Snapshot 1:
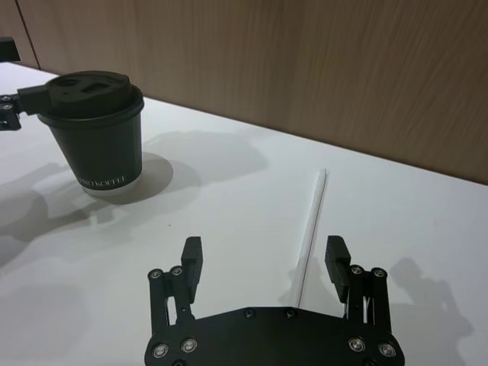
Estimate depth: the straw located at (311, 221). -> 30.8cm
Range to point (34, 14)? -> 50.7cm
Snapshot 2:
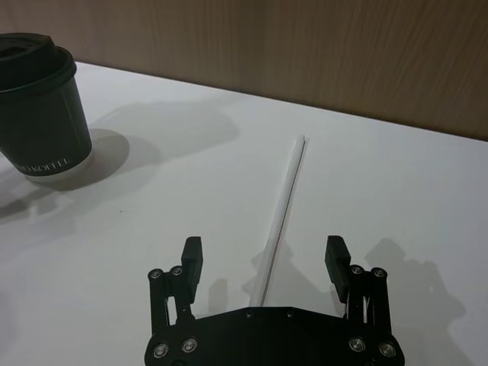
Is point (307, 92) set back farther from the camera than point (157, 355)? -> yes
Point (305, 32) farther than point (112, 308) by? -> 13.3cm
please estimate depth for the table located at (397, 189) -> 28.0cm
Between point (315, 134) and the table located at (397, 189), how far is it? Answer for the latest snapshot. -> 10.6cm
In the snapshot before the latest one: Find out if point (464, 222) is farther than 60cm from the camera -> no
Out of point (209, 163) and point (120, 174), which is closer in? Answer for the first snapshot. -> point (120, 174)
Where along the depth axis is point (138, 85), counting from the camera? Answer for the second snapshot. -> 41.6cm
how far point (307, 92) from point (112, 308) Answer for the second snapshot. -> 30.9cm
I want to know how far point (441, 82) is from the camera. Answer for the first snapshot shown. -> 33.1cm
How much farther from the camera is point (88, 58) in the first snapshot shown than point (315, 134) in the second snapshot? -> 17.8cm
